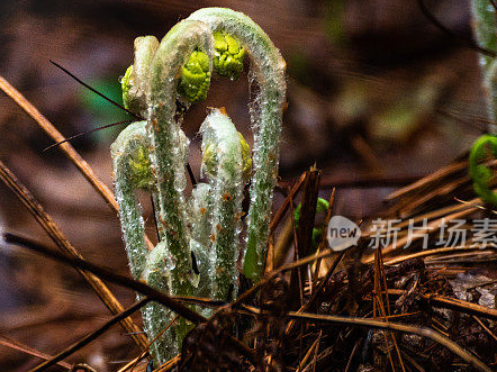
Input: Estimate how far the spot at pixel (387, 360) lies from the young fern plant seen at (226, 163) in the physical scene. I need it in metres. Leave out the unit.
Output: 0.074
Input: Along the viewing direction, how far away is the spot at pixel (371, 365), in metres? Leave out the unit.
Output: 0.241
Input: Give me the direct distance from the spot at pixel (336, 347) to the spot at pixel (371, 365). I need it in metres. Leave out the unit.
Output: 0.011
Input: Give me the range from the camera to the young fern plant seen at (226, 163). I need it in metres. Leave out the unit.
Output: 0.236
